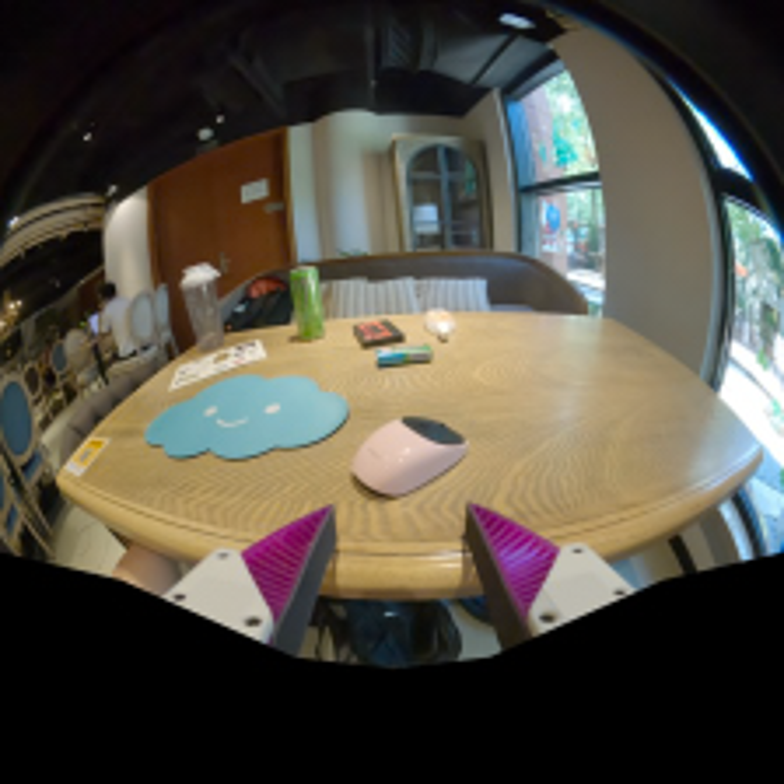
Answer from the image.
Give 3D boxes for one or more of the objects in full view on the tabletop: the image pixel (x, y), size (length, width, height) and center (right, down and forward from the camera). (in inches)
pink computer mouse: [400, 456]; [3.7, 2.0, 1.4]; [0.6, 2.2, 10.2] in

